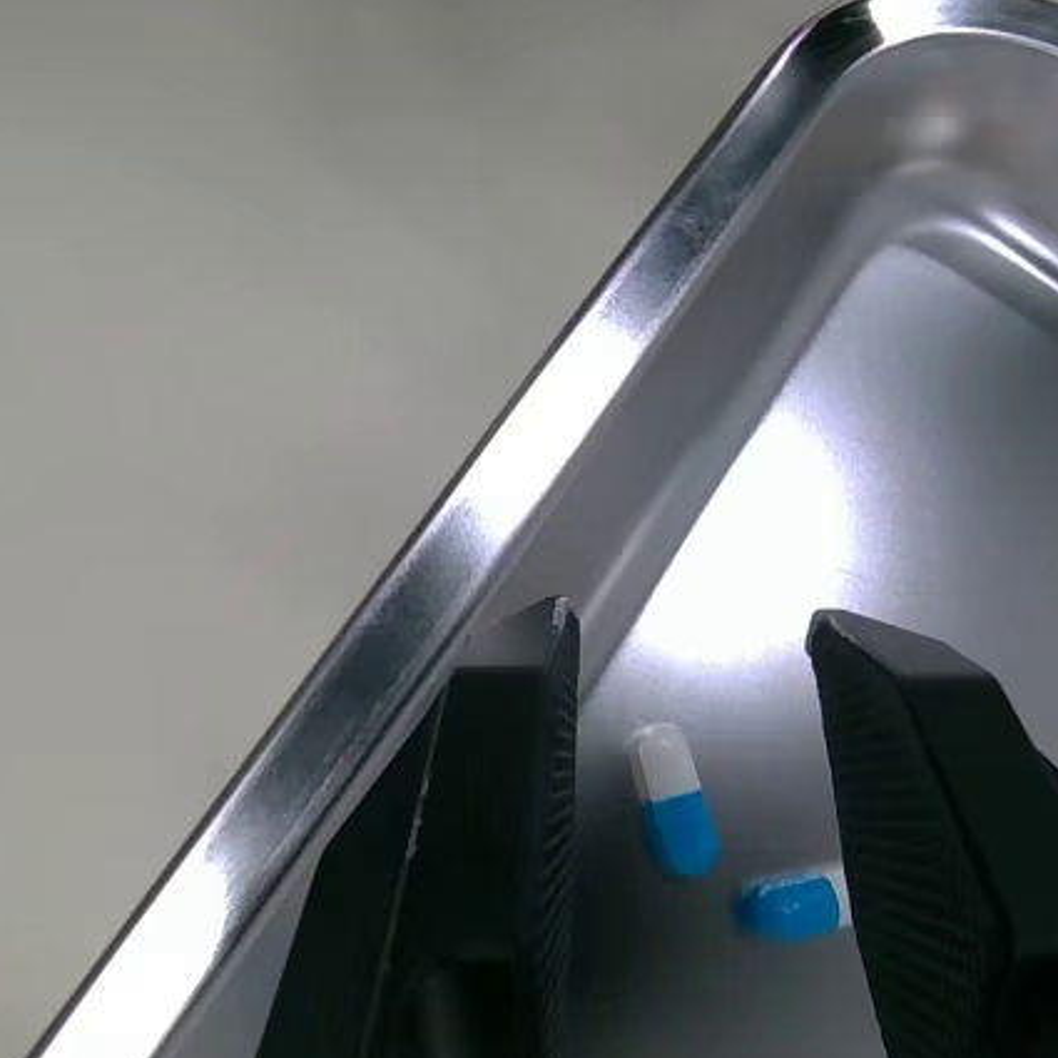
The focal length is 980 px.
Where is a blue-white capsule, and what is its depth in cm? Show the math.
Location: (680, 830)
Edges: (654, 724), (691, 874)
Size in the image = sqrt((691 - 654)^2 + (874 - 724)^2) = 154 px
Physical size ≈ 2.1 cm
Depth = focal length * physical size / size in the image = 980 * 2.1 / 154 = 13.4 cm
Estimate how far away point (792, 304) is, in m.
0.160
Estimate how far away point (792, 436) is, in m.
0.154
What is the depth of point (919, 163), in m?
0.164
